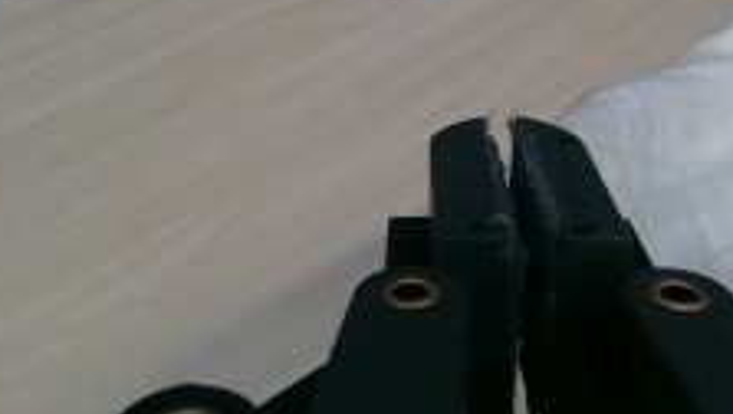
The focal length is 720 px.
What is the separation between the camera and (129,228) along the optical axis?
0.260 m

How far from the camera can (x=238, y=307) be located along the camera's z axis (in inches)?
9.53

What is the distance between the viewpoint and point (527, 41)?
0.312 m

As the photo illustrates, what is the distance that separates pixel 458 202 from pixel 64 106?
0.806 ft

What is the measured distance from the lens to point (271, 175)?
271mm

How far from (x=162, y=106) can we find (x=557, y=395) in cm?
24.1

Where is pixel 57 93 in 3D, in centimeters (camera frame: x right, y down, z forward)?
(-12.3, -4.6, 29.6)

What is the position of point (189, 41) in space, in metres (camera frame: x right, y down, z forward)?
(-0.076, -0.073, 0.313)

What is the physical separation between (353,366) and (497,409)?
27mm

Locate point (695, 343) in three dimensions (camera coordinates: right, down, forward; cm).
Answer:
(3.0, 1.2, 6.4)

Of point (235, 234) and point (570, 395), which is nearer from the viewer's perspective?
point (570, 395)

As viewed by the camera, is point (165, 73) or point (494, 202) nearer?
point (494, 202)

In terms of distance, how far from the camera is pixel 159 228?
259 millimetres

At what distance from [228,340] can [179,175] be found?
0.070 meters

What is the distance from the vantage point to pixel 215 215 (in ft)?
0.861

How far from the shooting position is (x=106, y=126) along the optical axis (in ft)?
0.939

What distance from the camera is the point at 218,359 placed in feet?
0.760

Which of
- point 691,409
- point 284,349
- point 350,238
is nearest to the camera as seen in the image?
point 691,409

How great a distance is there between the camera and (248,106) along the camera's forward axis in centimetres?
29.1

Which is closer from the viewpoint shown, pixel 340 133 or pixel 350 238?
pixel 350 238

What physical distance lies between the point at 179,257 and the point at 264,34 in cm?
11.4

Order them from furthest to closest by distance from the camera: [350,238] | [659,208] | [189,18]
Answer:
1. [189,18]
2. [350,238]
3. [659,208]

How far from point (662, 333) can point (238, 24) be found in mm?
283
